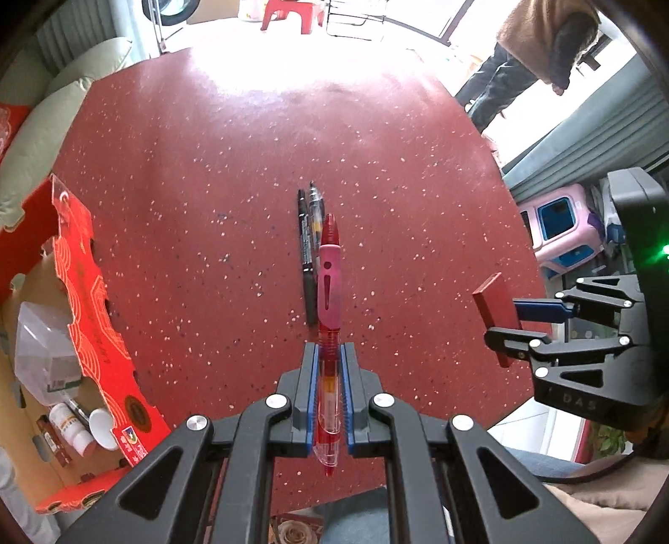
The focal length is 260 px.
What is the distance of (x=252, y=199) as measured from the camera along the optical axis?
25.3cm

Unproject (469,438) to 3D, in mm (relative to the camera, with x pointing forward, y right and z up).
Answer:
(56, 40, -47)

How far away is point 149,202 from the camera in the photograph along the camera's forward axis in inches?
8.89

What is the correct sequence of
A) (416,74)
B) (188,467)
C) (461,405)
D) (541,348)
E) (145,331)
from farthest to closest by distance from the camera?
(416,74)
(461,405)
(145,331)
(541,348)
(188,467)

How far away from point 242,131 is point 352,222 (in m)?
0.18

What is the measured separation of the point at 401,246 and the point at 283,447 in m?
0.24

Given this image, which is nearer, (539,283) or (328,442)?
(328,442)

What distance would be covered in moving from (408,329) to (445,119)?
374 mm

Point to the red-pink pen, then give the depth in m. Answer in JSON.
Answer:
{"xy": [329, 293], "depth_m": 0.120}

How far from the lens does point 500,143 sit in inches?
50.21

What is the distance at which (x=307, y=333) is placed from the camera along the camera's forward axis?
23.1 cm

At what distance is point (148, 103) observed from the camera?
25.8cm

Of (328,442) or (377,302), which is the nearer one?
(328,442)

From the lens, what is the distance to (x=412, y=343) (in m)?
0.25

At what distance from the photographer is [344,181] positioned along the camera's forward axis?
28.3cm

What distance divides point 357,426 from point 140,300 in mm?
236

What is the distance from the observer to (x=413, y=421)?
0.219 feet

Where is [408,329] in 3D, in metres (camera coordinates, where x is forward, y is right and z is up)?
(0.254, 0.076, -0.059)
